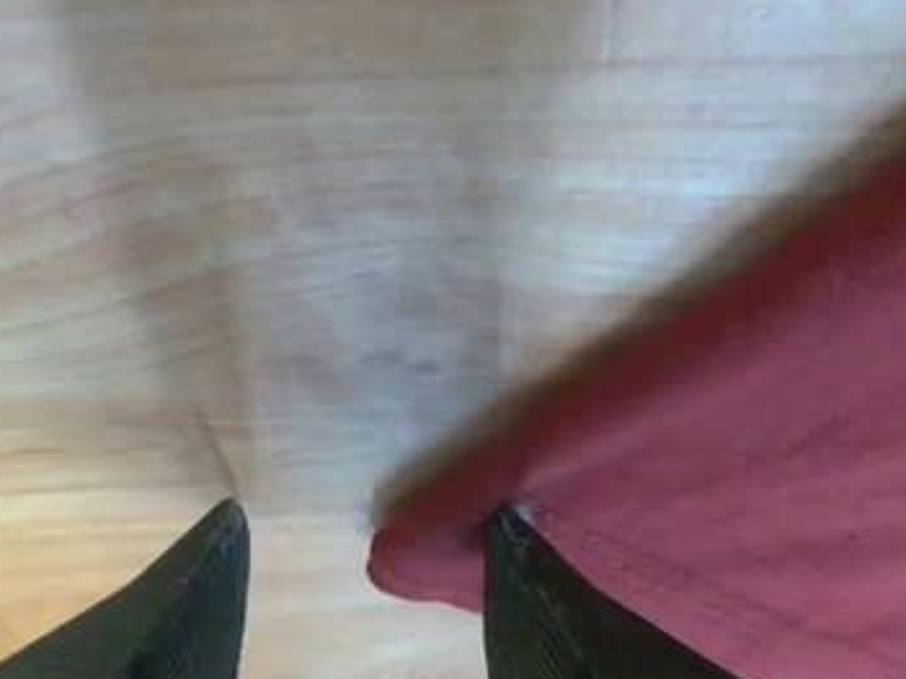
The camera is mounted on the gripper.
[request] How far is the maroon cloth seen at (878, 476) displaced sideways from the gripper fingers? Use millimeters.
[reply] right: 68
